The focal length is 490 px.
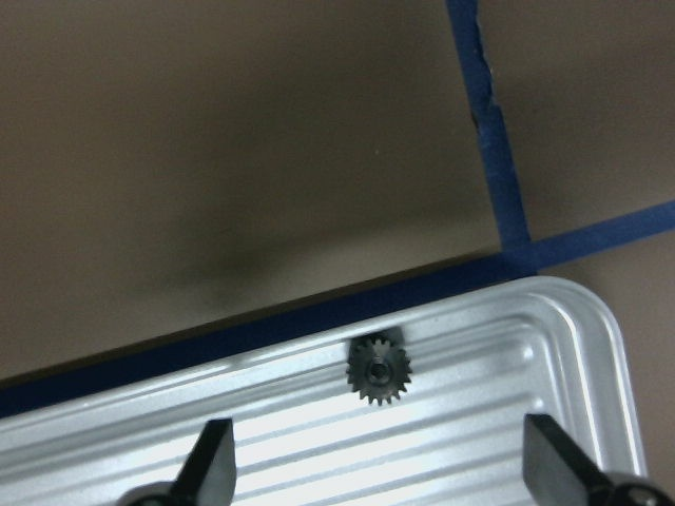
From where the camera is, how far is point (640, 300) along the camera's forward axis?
171 mm

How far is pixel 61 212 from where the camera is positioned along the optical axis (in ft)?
0.533

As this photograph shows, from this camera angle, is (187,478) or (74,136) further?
(74,136)

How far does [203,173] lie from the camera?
0.162 metres

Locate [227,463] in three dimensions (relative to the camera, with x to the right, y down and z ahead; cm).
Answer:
(-3.1, 5.9, 13.7)

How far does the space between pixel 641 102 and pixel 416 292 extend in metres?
0.097

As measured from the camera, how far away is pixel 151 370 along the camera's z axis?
0.170 metres

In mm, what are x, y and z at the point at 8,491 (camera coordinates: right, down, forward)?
(-118, 85, 174)

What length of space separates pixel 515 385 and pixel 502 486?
0.127 ft

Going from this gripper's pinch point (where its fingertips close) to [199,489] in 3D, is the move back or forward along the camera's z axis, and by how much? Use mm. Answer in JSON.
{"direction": "back", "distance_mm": 49}

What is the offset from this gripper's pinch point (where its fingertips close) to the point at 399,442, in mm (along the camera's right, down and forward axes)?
(9, 10, 14)

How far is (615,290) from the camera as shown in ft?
0.559

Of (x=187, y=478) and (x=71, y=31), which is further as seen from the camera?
(x=71, y=31)

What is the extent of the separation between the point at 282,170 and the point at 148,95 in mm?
49

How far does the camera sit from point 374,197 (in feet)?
0.537

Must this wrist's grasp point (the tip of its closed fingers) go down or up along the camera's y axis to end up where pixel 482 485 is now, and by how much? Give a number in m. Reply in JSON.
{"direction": "down", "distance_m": 0.027}

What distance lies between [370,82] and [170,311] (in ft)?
0.333

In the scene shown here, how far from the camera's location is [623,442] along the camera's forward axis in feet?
0.550

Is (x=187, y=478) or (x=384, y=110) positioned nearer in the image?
(x=187, y=478)

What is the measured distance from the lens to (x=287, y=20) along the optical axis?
0.156m

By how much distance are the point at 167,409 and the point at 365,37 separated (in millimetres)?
142

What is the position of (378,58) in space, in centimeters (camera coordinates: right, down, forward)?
(1.2, -6.3, 15.8)

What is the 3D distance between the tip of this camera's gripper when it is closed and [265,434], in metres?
0.041

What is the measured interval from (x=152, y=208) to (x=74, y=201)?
0.026 m

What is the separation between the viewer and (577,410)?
0.567 feet
